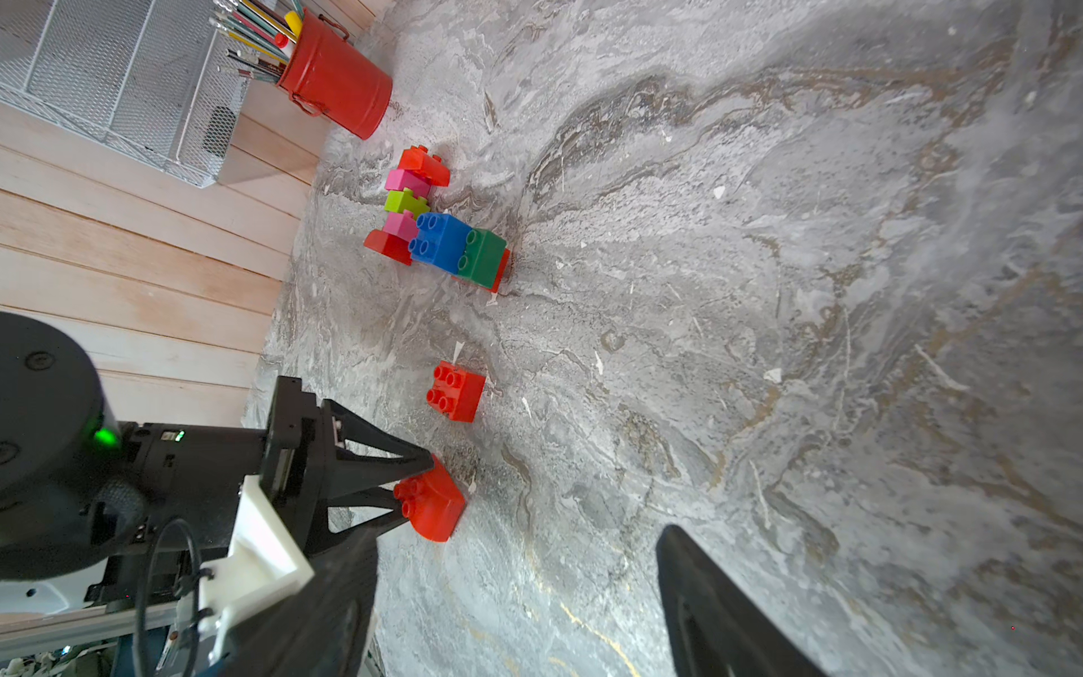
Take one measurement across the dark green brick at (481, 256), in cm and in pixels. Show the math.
Real size ≈ 3.3 cm
Edges: (473, 281), (490, 231)
Size in pixels = √((490 - 473)² + (281 - 231)²) = 53 px
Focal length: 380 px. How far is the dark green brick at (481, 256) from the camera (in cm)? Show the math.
Depth = focal length × real size / size in pixels = 380 × 3.3 / 53 = 23.7 cm
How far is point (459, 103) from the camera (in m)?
0.390
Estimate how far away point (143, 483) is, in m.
0.174
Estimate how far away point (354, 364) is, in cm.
42.3
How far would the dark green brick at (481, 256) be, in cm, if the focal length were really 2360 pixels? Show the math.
Depth = focal length × real size / size in pixels = 2360 × 3.3 / 53 = 146.9 cm
